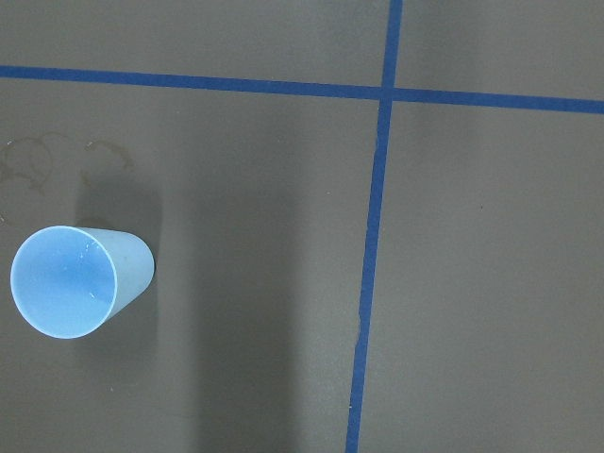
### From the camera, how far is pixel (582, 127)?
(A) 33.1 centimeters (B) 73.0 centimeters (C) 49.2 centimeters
A

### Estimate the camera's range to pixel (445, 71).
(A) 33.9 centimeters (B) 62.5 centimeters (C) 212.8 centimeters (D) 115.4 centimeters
A

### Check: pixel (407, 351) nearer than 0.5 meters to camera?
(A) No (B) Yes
B

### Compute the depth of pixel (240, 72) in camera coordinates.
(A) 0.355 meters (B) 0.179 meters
A

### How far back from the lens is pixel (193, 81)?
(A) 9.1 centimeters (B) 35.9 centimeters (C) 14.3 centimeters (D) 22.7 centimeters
B

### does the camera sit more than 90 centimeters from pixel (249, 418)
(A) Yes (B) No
B

